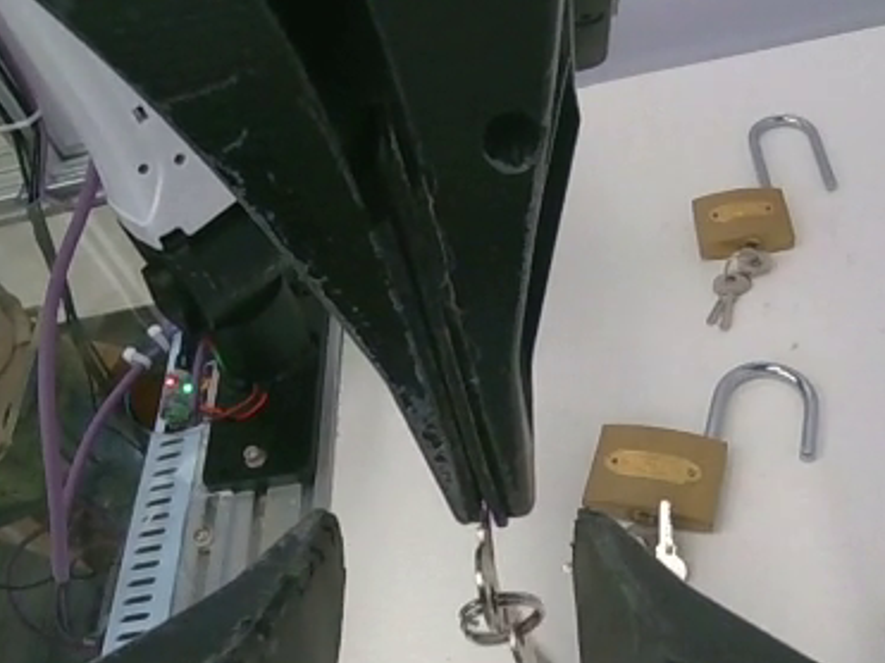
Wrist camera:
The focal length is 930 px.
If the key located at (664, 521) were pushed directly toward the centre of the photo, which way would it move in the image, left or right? left
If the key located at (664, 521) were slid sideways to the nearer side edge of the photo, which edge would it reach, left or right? right
